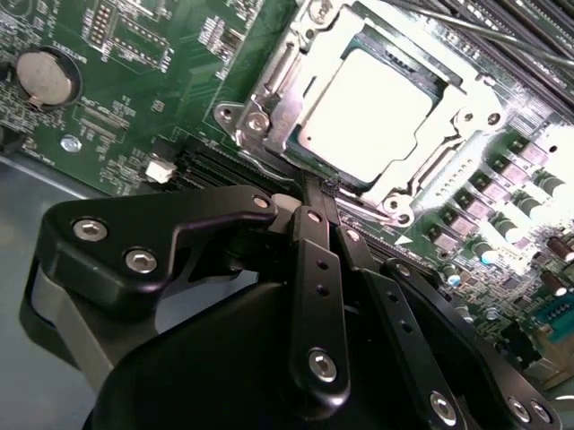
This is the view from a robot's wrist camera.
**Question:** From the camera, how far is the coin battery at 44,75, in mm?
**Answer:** 134 mm

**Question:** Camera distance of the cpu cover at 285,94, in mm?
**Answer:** 135 mm

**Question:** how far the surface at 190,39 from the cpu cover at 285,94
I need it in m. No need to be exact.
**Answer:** 0.04 m

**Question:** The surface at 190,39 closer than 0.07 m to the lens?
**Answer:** No

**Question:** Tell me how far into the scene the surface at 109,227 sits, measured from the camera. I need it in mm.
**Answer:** 75 mm

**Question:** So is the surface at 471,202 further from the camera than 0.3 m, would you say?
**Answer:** No

